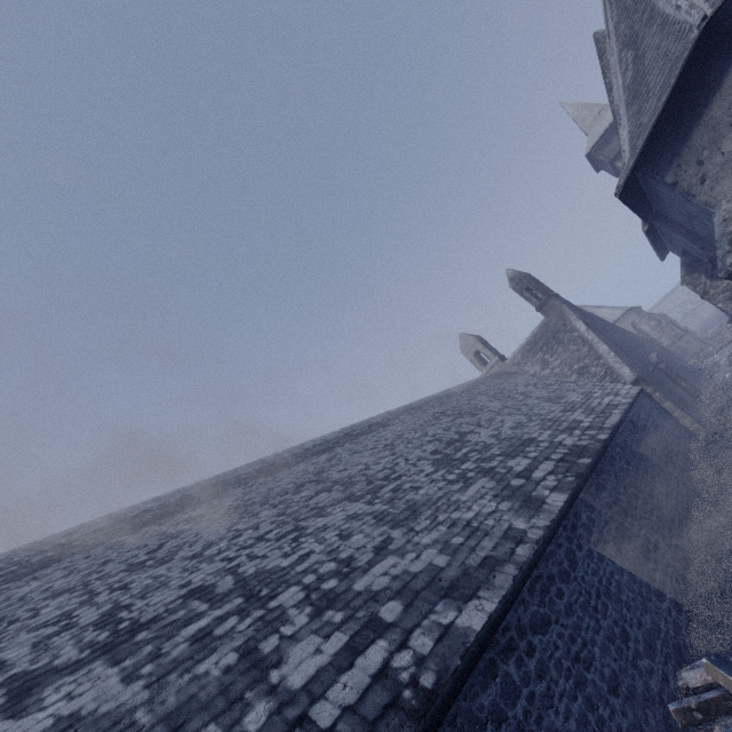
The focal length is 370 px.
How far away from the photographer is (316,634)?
4.47 metres

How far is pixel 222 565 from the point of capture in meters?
6.42

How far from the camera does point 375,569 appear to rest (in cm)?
563

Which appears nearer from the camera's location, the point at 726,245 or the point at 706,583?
the point at 706,583

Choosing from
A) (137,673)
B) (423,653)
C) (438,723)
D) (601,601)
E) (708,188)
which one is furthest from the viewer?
(708,188)

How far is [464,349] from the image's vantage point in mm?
28141

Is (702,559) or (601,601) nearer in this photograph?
(601,601)

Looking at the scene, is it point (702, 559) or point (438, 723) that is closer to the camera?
point (438, 723)

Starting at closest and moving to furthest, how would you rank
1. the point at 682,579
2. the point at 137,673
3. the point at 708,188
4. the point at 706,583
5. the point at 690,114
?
1. the point at 137,673
2. the point at 706,583
3. the point at 682,579
4. the point at 690,114
5. the point at 708,188

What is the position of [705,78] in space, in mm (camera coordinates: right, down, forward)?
(6790, -5759, 7328)

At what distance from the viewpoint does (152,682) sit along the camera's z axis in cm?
411

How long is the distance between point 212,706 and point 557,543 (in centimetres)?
543

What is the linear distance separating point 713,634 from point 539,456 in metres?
4.20

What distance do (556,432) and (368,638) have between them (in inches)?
347

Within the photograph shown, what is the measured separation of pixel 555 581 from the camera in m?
5.55

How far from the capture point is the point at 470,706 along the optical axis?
3762mm

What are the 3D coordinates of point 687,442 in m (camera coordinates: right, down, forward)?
(12.02, 2.84, 13.66)

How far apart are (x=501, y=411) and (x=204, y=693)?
12.9 metres

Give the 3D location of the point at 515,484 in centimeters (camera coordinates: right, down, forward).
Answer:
(321, 255, 788)

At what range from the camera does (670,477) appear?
34.4 feet

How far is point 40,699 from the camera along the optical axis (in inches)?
161

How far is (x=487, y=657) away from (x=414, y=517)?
299 cm

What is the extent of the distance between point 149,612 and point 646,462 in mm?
12349
